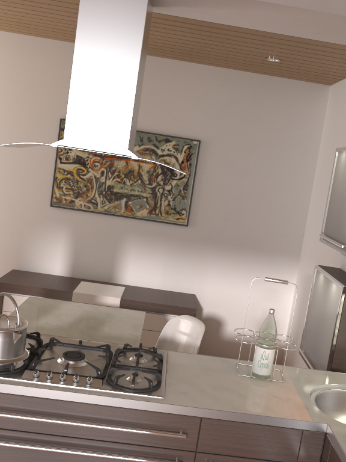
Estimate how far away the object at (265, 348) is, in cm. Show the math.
Edges: (272, 308), (260, 378)
True span ≈ 32.2 cm
Span in the image = sqrt((272 - 260)^2 + (378 - 308)^2) = 71 px
Focal length ≈ 530 px
Distance from the camera = focal length * true span / span in the image = 530 * 32.2 / 71 = 240.4 cm
